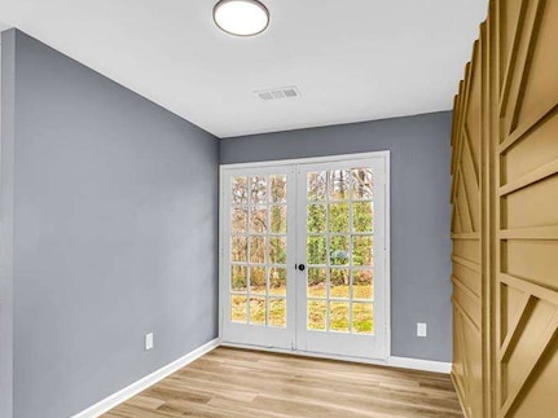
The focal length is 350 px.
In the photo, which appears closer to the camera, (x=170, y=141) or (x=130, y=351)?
(x=130, y=351)

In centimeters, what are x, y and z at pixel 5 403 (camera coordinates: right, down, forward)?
(-157, 112, 194)

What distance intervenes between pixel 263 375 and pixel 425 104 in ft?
9.68

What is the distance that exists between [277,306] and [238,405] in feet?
4.69

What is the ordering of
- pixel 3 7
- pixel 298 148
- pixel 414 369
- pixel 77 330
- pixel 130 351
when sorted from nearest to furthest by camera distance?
pixel 3 7
pixel 77 330
pixel 130 351
pixel 414 369
pixel 298 148

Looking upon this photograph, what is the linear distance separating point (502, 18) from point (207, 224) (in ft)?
10.5

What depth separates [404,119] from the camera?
367 cm

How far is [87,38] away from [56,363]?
207 cm

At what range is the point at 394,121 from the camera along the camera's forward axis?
371cm

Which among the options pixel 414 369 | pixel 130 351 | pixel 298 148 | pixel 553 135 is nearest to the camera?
pixel 553 135

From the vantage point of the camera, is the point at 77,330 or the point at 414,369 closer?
the point at 77,330

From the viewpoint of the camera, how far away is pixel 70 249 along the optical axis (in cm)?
237

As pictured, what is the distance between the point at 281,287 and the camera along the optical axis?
399 centimetres

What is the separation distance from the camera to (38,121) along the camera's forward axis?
2.20 metres

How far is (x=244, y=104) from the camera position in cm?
334

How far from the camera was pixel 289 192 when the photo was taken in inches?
159

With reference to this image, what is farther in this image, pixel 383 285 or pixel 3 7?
pixel 383 285

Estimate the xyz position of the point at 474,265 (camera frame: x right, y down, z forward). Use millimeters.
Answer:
(1217, 362, 2204)

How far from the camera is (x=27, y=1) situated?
6.26ft

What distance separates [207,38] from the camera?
2257 millimetres

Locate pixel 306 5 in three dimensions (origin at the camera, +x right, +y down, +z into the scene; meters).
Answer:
(0.14, -1.07, 1.96)

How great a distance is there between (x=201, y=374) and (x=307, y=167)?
2.40 metres

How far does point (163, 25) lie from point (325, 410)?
9.28 feet
